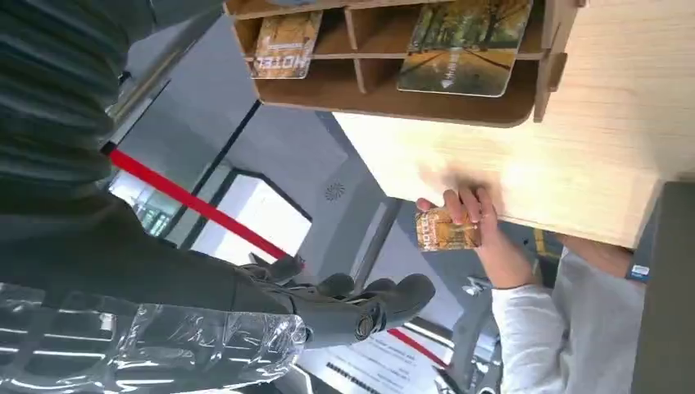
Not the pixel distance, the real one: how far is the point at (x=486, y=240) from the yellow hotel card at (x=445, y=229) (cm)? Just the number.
7.7
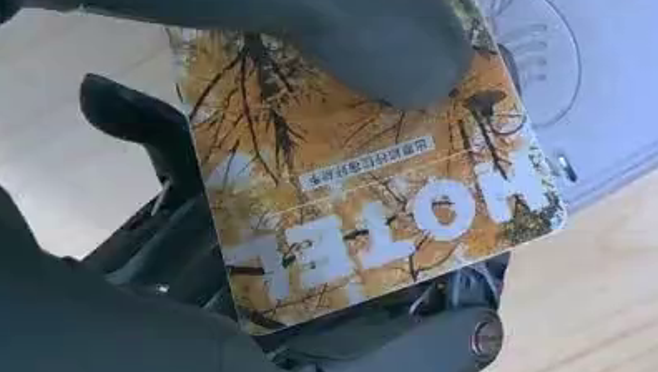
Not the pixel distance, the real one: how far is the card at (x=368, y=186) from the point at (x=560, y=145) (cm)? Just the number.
5.6
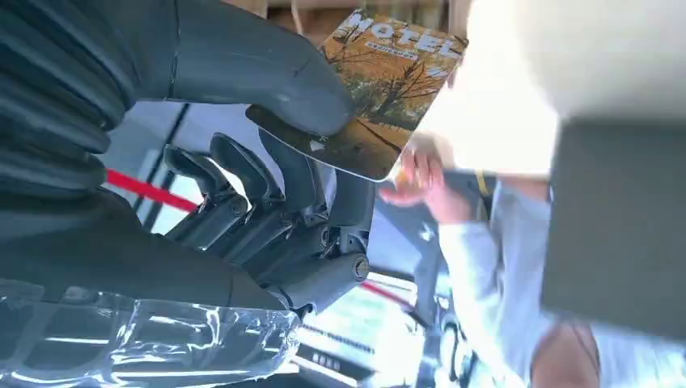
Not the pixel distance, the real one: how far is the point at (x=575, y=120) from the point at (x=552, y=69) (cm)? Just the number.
9.9
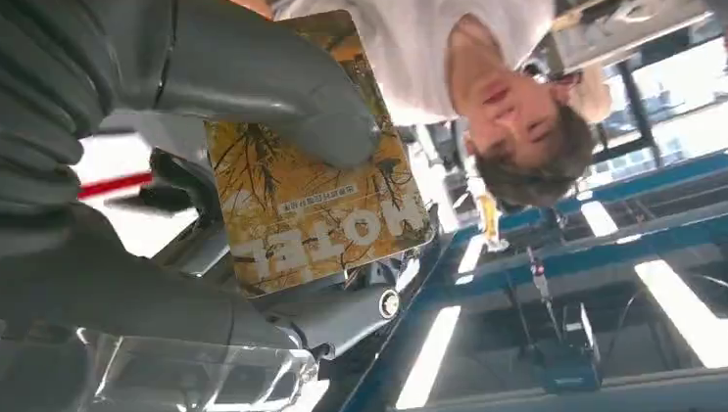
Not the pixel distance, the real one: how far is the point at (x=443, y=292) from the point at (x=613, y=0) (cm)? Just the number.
252.5
